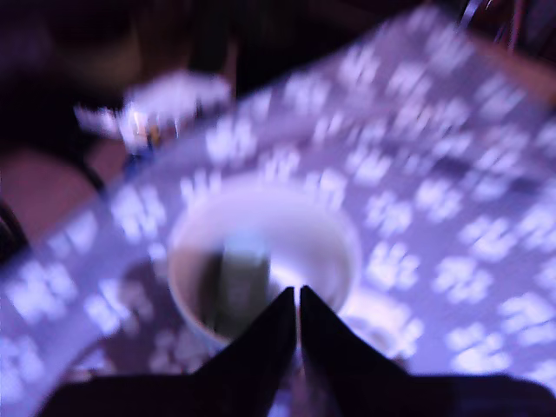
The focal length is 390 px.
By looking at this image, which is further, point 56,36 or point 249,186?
point 56,36

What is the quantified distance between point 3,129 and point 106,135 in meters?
0.07

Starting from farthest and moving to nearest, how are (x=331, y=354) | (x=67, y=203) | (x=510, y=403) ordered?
(x=67, y=203), (x=331, y=354), (x=510, y=403)

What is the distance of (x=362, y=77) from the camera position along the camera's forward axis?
0.33 meters

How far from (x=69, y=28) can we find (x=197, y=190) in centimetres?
14.9

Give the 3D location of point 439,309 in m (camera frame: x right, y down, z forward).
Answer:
(0.097, 0.060, 0.242)

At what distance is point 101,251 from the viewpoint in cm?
24.0

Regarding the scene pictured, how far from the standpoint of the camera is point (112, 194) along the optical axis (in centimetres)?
24.4

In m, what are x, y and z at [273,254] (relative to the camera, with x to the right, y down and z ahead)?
(-0.004, 0.023, 0.216)

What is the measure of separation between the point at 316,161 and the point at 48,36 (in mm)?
219

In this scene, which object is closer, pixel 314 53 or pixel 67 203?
pixel 67 203

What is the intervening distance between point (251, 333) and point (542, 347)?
219 millimetres

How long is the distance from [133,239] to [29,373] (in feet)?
0.29

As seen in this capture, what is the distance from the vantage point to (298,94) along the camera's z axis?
277mm

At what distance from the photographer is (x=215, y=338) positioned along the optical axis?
0.15 metres

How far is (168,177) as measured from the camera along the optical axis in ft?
0.86

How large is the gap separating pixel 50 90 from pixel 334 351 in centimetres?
31.3

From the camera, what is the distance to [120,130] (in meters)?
0.29

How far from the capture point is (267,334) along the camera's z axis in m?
0.09

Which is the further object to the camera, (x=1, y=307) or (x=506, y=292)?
(x=506, y=292)

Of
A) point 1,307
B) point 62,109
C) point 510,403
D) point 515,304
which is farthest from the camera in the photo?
point 62,109

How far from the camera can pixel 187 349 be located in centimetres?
21.9

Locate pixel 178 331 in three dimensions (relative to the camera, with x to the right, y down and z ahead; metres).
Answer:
(-0.058, 0.068, 0.224)
